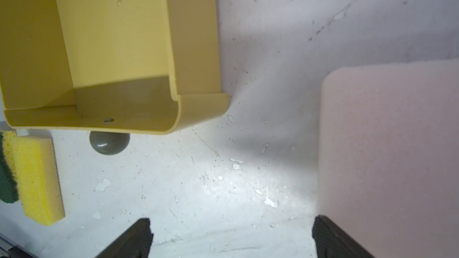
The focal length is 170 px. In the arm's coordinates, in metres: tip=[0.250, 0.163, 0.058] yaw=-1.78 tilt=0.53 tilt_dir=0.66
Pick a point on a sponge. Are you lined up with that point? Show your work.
Sponge: pixel (39, 189)
Going straight down, the gripper lands at: (255, 188)
Gap right in the image ≈ -0.302 m
Gap up in the image ≈ -0.052 m
Image right, in the arm's axes = (cos(yaw), sin(yaw)) = (cos(-1.78), sin(-1.78)) = (-0.208, -0.978)
Image up, in the arm's axes = (-sin(yaw), cos(yaw)) = (0.978, -0.208)
Move = gap right × image right + gap up × image up = -0.302 × (-0.208, -0.978) + (-0.052) × (0.978, -0.208) = (0.012, 0.306) m
New position = tip + move = (0.250, 0.163) + (0.012, 0.306) = (0.262, 0.469) m
Distance to move = √(0.012² + 0.306²) = 0.306 m
Lined up (within 0.02 m)? 0.306 ≥ 0.02, so no
